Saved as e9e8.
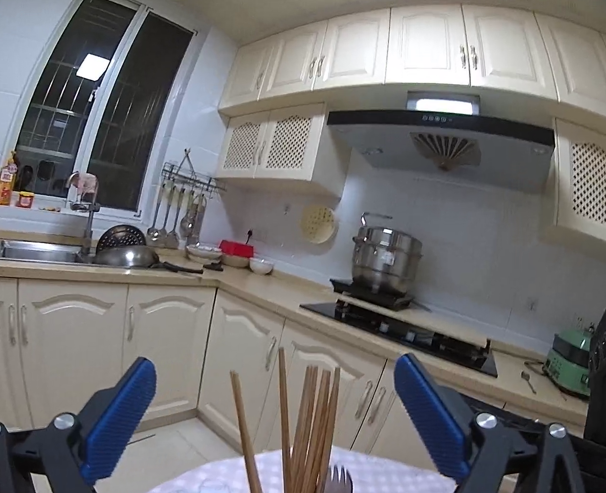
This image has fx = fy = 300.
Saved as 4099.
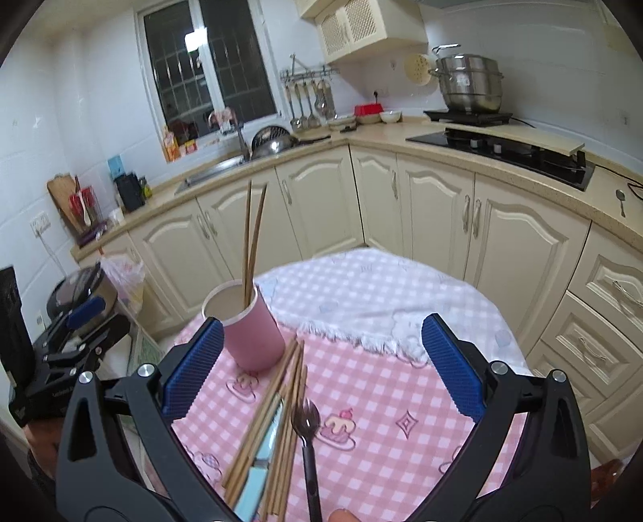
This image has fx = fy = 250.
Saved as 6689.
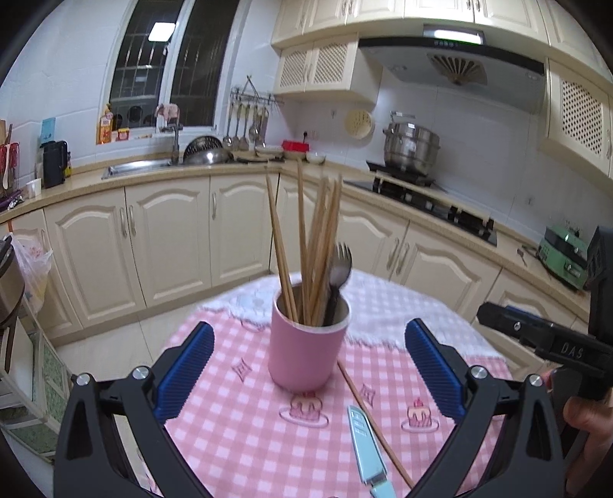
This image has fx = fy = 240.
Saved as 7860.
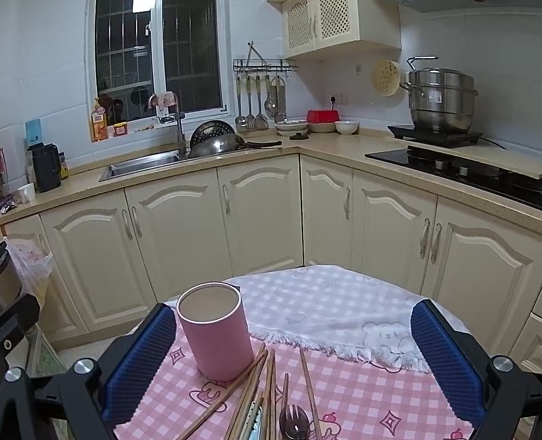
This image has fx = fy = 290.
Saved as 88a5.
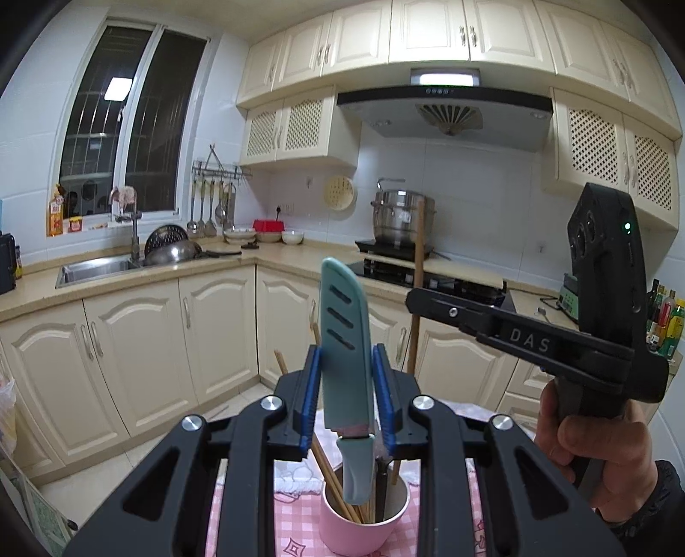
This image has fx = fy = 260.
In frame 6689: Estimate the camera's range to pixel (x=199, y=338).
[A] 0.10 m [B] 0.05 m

[A] 0.10 m

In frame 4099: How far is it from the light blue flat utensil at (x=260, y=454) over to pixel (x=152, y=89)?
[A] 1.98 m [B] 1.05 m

[A] 1.98 m

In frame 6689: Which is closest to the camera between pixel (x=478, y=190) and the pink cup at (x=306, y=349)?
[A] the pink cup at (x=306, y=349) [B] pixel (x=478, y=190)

[A] the pink cup at (x=306, y=349)

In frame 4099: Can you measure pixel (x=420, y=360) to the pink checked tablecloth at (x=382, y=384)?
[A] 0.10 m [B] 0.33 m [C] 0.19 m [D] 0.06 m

[D] 0.06 m

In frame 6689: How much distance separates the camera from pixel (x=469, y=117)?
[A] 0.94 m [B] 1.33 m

[A] 0.94 m

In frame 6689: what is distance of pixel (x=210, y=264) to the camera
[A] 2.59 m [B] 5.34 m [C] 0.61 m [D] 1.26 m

[D] 1.26 m

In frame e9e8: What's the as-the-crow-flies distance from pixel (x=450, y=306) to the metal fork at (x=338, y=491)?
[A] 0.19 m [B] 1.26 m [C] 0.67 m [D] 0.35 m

[B] 1.26 m

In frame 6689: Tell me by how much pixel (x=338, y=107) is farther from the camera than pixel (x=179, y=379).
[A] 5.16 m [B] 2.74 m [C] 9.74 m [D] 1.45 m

[D] 1.45 m

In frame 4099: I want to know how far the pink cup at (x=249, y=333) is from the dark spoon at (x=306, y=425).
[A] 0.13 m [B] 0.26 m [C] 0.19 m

[A] 0.13 m

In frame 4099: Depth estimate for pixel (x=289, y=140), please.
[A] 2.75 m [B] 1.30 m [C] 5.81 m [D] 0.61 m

[B] 1.30 m

